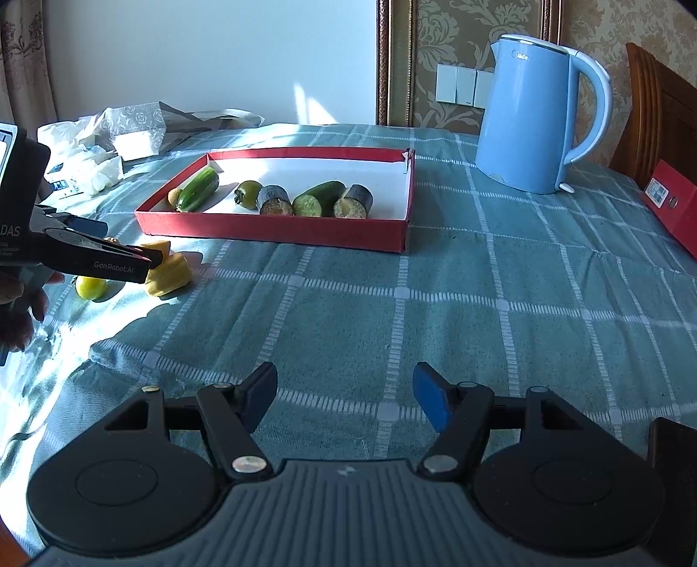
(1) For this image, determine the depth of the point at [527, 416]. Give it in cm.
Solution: 7.0 centimetres
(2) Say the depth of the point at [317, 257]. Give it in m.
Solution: 0.299 metres
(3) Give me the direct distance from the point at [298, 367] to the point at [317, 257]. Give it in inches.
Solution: 4.6 inches
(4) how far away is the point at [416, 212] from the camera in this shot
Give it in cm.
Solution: 35.6 centimetres
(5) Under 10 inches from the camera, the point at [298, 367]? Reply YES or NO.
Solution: YES
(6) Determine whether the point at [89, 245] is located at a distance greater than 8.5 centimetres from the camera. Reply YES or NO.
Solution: YES
